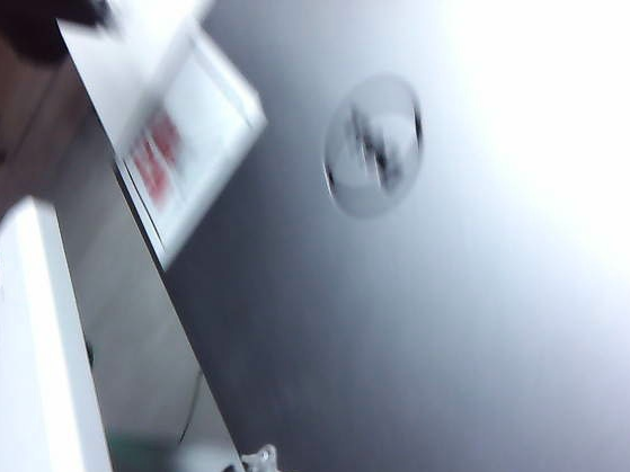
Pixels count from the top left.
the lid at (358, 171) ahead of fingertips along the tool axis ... 11.8 cm
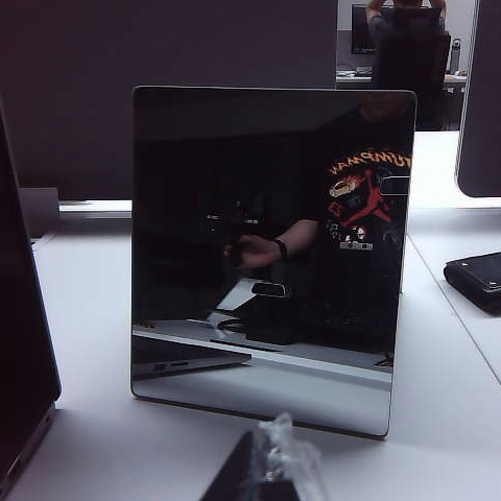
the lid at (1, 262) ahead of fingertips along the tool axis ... 17.8 cm
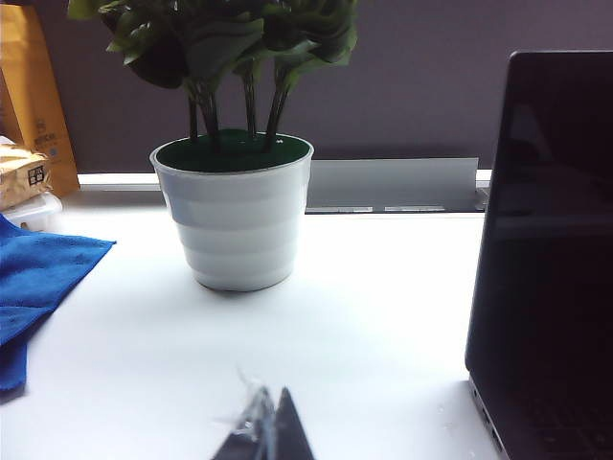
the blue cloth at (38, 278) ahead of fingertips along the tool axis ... 29.7 cm
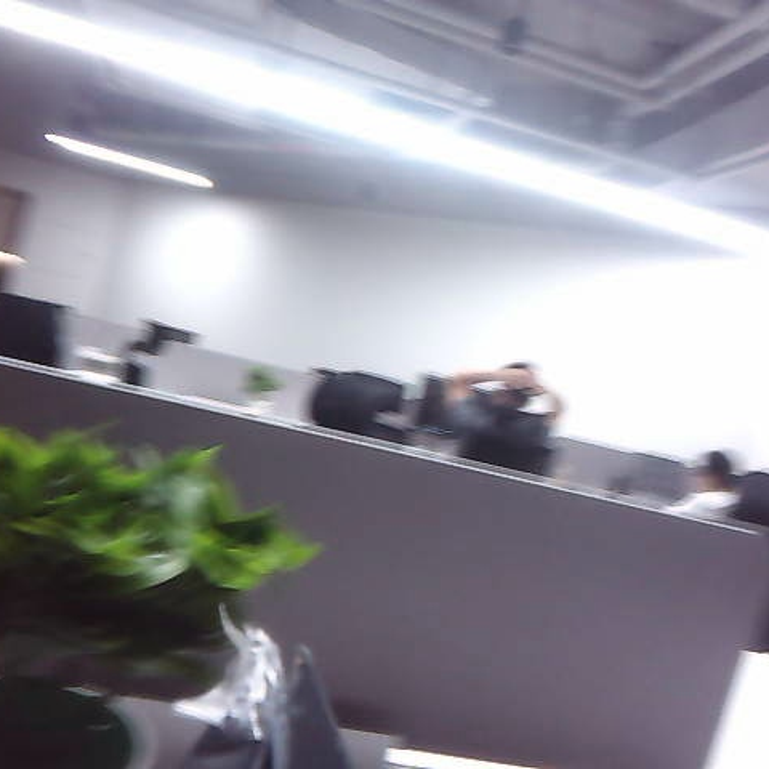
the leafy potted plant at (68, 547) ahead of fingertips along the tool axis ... 22.5 cm
